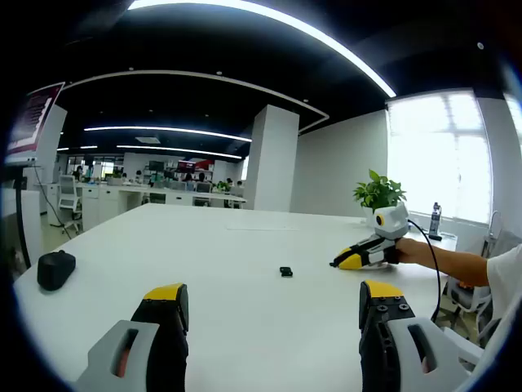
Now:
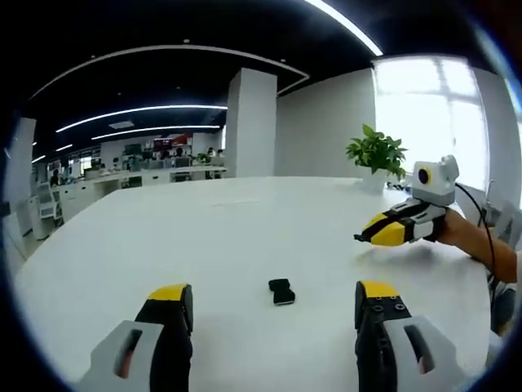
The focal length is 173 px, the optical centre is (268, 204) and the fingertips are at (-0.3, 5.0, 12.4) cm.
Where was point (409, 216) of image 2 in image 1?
[366, 249]
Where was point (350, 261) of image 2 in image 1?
[335, 278]
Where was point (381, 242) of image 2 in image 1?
[346, 266]
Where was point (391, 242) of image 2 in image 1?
[354, 266]
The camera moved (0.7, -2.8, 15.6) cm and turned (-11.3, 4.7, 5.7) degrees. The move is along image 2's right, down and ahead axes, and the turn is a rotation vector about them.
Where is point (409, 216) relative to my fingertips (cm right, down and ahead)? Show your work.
Match in image 1: (366, 249)
Lens distortion: too large to triangulate
Estimated depth ≈ 18.6 cm
Right of the camera ≈ 20.0 cm
Down from the camera ≈ 1.8 cm
From the fingertips = (right, down, depth) − fingertips = (20.0, 1.8, 18.6) − (-0.3, 5.0, 12.4) = (20.3, -3.2, 6.2) cm
Is that point where the fingertips would close? no
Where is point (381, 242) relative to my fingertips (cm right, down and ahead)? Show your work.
Match in image 1: (346, 266)
Lens distortion: too large to triangulate
Estimated depth ≈ 17.7 cm
Right of the camera ≈ 13.9 cm
Down from the camera ≈ 4.6 cm
From the fingertips = (right, down, depth) − fingertips = (13.9, 4.6, 17.7) − (-0.3, 5.0, 12.4) = (14.2, -0.4, 5.3) cm
Is that point where the fingertips would close? no
